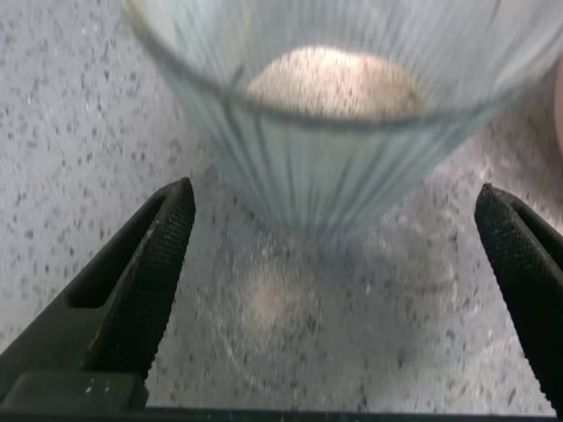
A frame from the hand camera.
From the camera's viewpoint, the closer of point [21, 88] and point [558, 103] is point [558, 103].
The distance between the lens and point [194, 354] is 5.7 inches.
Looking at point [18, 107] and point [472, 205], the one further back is point [18, 107].
